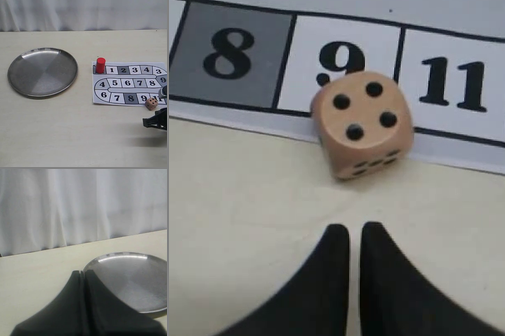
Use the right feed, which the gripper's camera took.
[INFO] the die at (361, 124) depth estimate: 0.129 m.
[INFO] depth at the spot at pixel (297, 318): 0.068 m.
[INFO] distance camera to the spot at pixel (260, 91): 0.164 m.
